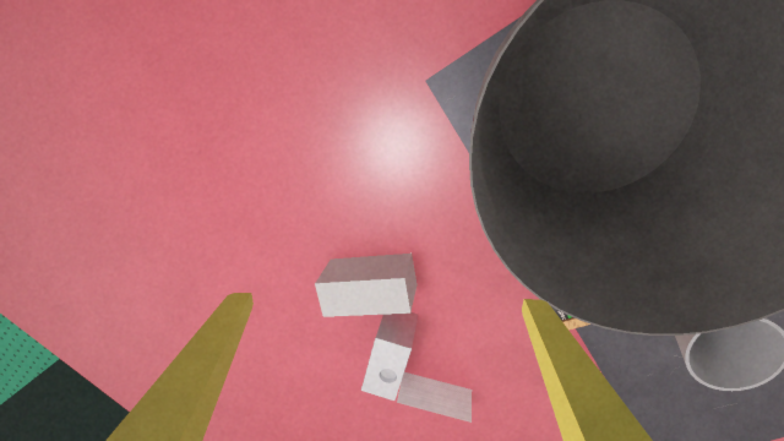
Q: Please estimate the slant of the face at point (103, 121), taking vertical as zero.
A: 90°
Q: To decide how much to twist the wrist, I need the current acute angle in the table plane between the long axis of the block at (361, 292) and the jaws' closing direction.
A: 11°
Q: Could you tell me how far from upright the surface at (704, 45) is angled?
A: 16°
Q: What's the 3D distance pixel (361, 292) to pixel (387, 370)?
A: 4 inches
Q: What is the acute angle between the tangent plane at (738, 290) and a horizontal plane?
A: 89°
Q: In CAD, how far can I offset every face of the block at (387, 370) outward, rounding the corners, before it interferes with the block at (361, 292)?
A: 1 inch
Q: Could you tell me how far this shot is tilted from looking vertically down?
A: 25°
